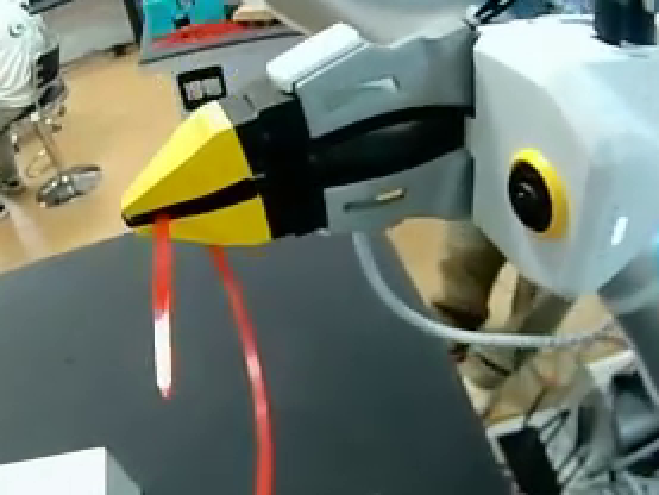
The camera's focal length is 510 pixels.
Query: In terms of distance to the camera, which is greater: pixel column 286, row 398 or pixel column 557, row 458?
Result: Pixel column 557, row 458.
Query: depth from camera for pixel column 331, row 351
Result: 0.622 meters.
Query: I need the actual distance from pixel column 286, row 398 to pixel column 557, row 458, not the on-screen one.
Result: 0.899 meters.
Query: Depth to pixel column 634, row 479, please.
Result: 0.864 meters.
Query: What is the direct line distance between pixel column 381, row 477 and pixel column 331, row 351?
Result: 0.179 meters.
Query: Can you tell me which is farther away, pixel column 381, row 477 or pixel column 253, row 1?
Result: Pixel column 253, row 1.
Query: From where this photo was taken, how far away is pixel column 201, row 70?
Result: 1.632 meters.
